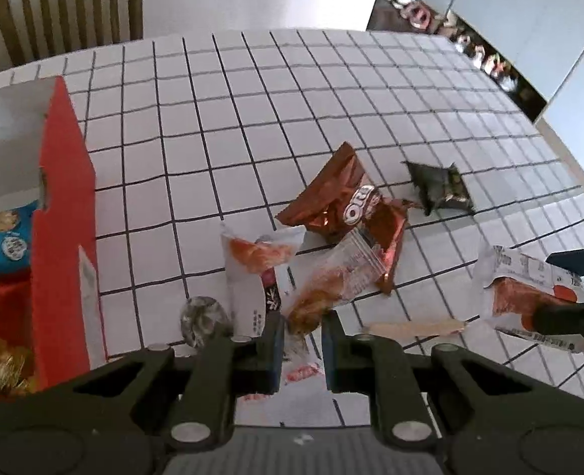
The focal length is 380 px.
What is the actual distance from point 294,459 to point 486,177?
385 mm

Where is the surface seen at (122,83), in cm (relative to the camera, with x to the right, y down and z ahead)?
(-18.1, -16.2, 34.7)

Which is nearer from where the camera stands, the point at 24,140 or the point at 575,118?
the point at 24,140

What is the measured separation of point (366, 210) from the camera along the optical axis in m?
0.251

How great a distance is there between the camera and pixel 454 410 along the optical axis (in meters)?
0.070

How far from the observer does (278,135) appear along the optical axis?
0.340 metres

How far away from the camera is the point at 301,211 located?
0.833ft

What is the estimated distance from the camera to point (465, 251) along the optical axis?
306 mm

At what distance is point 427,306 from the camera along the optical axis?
274 millimetres

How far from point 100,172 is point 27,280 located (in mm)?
128

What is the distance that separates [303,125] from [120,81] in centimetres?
20.3

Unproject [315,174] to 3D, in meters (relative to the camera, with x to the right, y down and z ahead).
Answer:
(0.020, -0.054, 0.323)

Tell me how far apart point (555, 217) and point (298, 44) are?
37.4 centimetres

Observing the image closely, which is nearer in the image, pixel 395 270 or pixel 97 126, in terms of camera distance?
pixel 395 270

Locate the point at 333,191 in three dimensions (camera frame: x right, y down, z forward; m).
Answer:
(0.029, -0.032, 0.261)

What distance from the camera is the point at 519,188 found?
1.194ft

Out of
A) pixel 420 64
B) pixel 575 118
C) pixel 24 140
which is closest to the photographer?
pixel 24 140

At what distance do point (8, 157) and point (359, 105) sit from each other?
0.341 meters

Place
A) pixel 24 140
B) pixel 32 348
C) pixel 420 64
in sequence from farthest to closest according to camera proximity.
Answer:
pixel 420 64 → pixel 24 140 → pixel 32 348

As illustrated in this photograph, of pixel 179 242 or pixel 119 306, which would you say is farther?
pixel 179 242

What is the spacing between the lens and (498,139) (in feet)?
1.320

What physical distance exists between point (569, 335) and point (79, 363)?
0.256m

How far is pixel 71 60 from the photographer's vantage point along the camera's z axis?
1.179 feet
